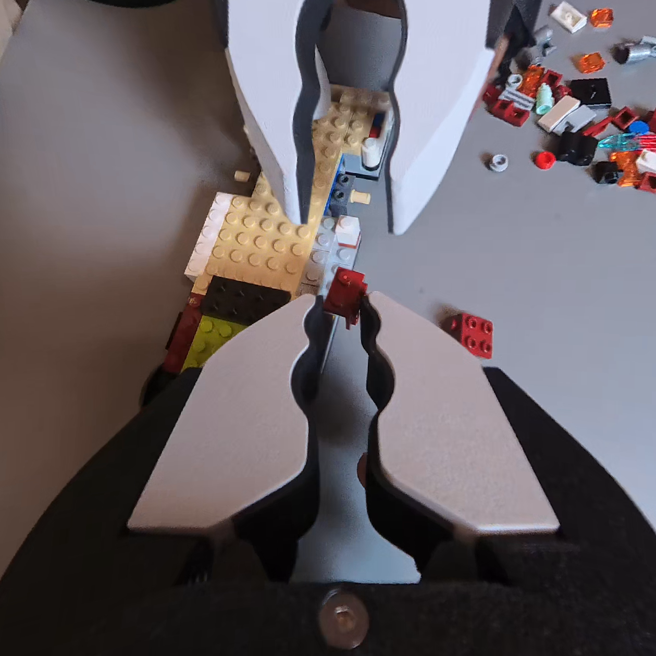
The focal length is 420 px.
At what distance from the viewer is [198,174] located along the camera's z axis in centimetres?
21.4

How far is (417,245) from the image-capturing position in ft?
0.61

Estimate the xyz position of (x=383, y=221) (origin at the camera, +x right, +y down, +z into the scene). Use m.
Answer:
(0.026, -0.049, 0.193)

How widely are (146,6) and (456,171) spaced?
21.5 cm

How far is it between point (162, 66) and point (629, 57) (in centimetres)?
24.2

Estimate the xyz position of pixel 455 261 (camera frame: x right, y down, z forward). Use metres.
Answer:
(0.056, -0.030, 0.182)

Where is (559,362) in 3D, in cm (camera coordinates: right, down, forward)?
(9.3, 1.4, 16.4)

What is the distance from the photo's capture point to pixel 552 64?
0.677 ft

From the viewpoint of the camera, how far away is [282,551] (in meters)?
0.16

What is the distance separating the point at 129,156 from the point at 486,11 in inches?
7.33

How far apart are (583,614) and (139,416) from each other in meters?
0.08

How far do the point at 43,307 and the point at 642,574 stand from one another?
0.23 meters

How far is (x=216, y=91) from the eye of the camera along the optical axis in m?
0.23

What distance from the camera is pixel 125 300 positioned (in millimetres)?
198

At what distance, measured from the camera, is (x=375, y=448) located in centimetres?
7.6

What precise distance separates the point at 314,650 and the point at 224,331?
124 mm

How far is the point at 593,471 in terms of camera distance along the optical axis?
0.230 feet

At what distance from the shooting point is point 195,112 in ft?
0.74
